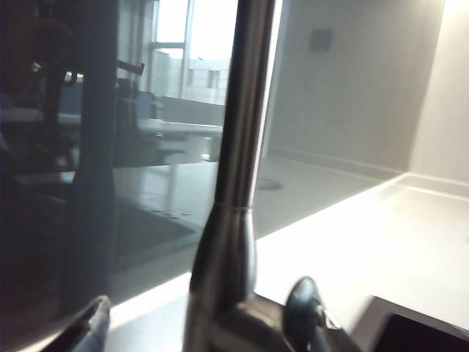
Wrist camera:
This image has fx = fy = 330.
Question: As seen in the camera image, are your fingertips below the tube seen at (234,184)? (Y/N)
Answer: Y

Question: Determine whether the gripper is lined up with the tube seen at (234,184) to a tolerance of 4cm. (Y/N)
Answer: Y

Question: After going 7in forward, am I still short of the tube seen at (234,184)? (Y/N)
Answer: N

